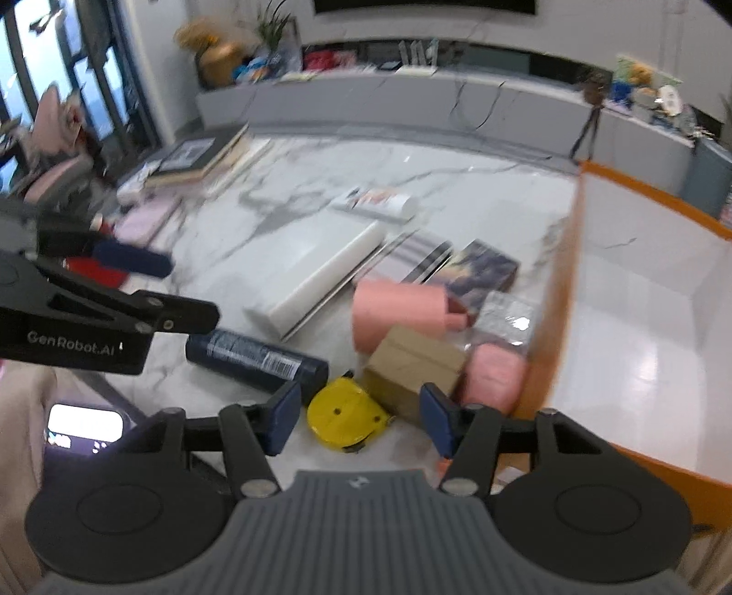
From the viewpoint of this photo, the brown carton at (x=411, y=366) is 22 cm away.
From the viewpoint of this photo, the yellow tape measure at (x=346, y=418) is 24 cm away.
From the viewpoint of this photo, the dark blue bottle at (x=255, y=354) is 26 cm away.
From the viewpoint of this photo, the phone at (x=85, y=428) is 15 cm away.
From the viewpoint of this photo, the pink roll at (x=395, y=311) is 25 cm away.
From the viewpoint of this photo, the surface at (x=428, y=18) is 128 cm away.
